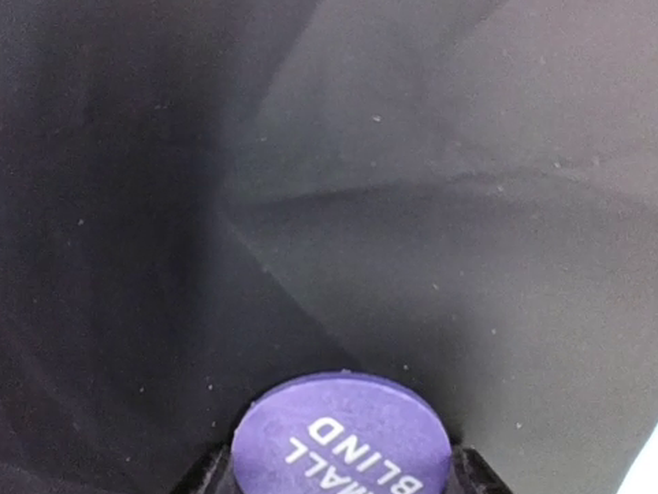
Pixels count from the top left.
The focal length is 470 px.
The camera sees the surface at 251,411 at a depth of 8.7 cm.
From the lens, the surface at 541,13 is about 7.6 cm away.
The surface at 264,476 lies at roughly 9.0 cm from the camera.
